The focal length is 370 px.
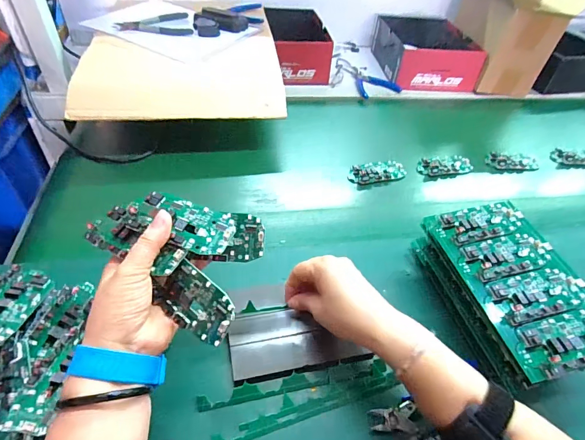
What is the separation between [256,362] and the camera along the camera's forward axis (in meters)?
0.370

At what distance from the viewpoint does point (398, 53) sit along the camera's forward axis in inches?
31.26

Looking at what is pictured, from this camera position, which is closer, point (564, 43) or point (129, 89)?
point (129, 89)

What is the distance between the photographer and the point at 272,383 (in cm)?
36.2

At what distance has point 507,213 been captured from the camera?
431mm

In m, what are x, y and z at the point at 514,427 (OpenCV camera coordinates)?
(0.163, 0.152, 0.269)

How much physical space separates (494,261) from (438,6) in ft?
2.570

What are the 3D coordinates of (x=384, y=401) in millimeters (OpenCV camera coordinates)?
(90, 178, 359)

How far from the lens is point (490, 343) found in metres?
0.373

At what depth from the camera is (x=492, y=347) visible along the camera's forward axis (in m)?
0.371

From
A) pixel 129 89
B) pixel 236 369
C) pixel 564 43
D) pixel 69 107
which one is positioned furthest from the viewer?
pixel 564 43

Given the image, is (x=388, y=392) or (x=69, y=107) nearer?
(x=388, y=392)

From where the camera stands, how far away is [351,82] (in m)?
0.807

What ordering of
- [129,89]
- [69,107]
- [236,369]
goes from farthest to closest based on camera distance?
1. [129,89]
2. [69,107]
3. [236,369]

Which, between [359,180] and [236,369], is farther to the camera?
[359,180]

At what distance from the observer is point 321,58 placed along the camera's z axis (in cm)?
77.0

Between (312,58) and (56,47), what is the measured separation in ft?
1.562

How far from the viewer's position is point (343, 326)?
327 mm

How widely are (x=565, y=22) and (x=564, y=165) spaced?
0.856 ft

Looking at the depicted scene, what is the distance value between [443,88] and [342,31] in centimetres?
33.9

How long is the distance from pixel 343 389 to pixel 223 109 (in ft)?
1.491

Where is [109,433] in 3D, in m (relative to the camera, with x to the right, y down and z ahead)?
(-0.123, 0.143, 0.246)

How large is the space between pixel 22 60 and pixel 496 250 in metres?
0.808
